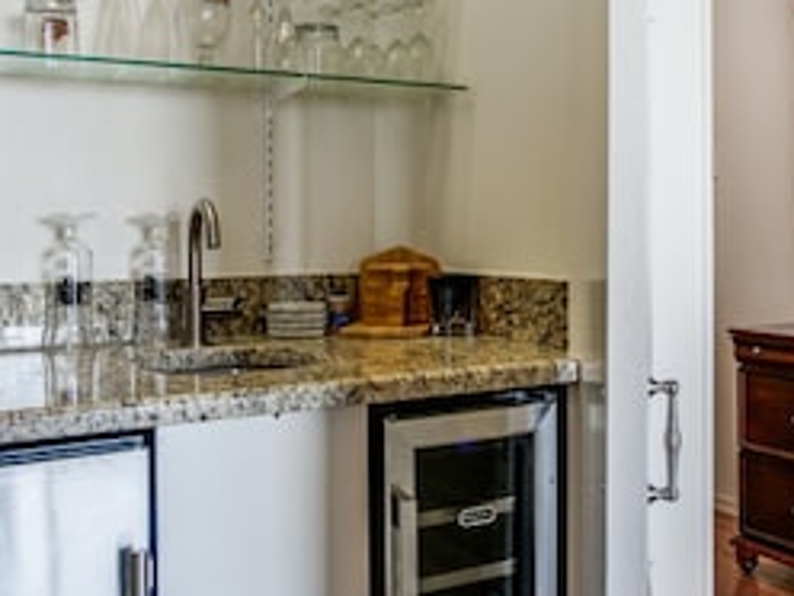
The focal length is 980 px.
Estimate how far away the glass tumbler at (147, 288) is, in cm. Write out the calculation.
Opposite edges: (149, 214), (149, 347)
True size: about 25.1 cm
Apparent size = 347 - 214 = 133 px
Depth = focal length * true size / apparent size = 980 * 25.1 / 133 = 184.9 cm
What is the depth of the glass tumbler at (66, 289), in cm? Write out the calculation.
Opposite edges: (66, 213), (66, 349)
True size: about 24.5 cm
Apparent size = 349 - 213 = 136 px
Depth = focal length * true size / apparent size = 980 * 24.5 / 136 = 176.5 cm
